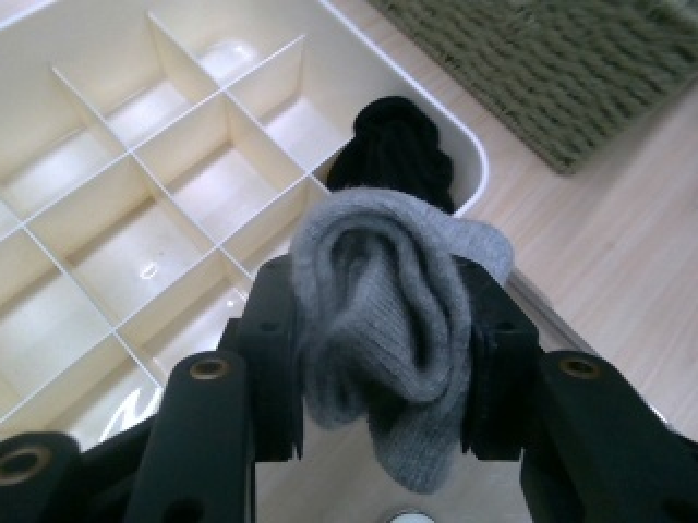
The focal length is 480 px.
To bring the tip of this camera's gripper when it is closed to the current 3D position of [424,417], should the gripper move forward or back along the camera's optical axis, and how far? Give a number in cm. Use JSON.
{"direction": "back", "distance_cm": 3.1}

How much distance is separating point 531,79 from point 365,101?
0.355 feet

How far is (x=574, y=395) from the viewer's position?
66 mm

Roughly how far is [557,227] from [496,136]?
2.85 inches

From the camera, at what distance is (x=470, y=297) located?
0.09 metres

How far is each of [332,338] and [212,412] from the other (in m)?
0.03

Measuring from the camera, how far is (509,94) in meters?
0.31

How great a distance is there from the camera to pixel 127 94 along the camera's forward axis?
0.898 ft

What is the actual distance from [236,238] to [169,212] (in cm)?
5.2

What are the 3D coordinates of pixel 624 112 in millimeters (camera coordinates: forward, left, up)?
(263, -149, 81)

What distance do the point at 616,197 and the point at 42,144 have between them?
1.171 feet

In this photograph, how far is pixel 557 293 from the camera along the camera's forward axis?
294 millimetres

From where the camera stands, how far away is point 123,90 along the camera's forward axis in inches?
10.61

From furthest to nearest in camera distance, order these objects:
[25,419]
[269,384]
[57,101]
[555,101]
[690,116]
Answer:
[690,116]
[555,101]
[57,101]
[25,419]
[269,384]

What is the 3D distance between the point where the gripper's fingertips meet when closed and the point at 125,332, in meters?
0.14

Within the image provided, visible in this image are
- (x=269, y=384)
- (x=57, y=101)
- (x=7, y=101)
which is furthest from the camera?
(x=57, y=101)

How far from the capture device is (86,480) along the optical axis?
5.8 centimetres

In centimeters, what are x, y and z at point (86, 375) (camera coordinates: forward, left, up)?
(20.8, 12.0, -5.2)

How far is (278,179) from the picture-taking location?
26.5 centimetres

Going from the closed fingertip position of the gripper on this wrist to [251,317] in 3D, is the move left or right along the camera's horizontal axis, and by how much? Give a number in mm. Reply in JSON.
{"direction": "left", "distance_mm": 20}

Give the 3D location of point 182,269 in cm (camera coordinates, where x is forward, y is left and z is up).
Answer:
(25.2, 9.1, -0.4)

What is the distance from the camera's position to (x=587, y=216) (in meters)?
0.32

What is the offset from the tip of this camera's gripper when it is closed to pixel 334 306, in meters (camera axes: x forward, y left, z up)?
(-0.024, 0.006, -0.001)

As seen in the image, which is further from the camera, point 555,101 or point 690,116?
point 690,116

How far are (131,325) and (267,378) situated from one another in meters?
0.15

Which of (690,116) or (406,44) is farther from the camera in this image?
(690,116)

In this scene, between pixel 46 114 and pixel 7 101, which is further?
pixel 46 114
